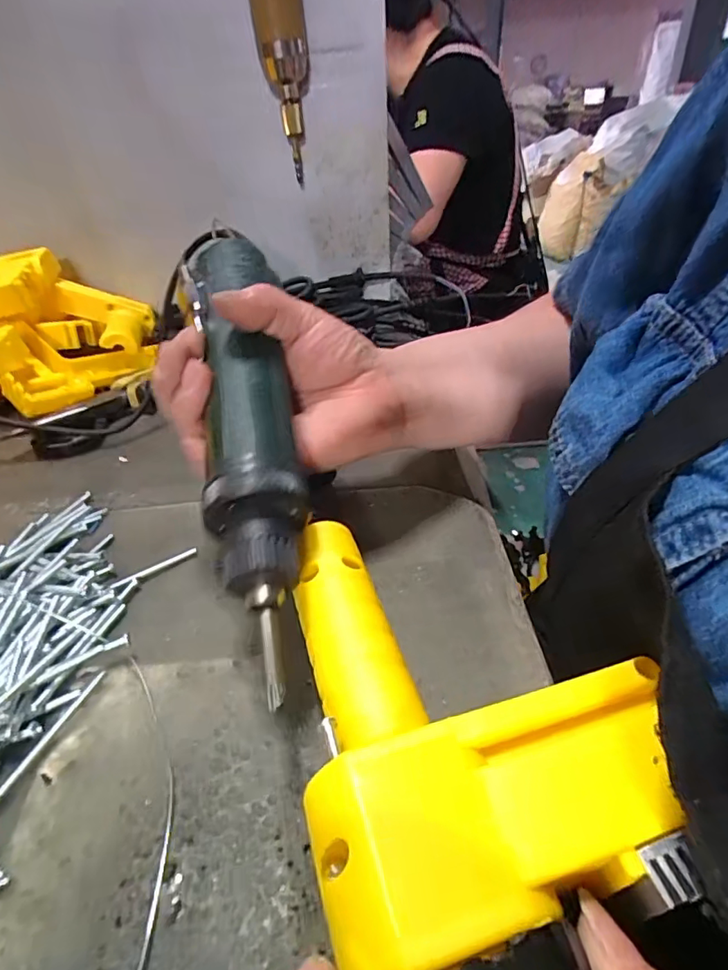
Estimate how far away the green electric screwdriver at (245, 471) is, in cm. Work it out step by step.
Edge pixels: (233, 232), (272, 709)
True span across the line of sight ≈ 21.6 cm
Span in pixels = √((272 − 233)² + (709 − 232)²) = 479 px
Focal length ≈ 520 px
Depth = focal length × true span / span in pixels = 520 × 21.6 / 479 = 23.4 cm
